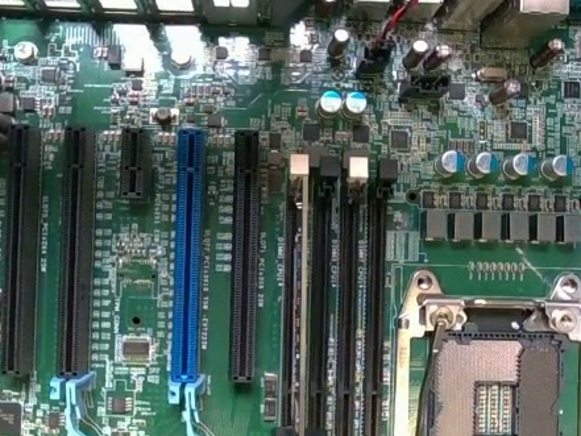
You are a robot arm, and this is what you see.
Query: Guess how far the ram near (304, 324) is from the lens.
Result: Its depth is about 19.0cm.
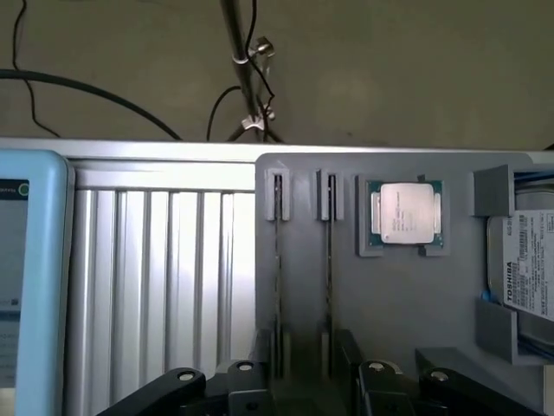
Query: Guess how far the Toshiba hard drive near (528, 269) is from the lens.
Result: Its depth is about 20.3cm.
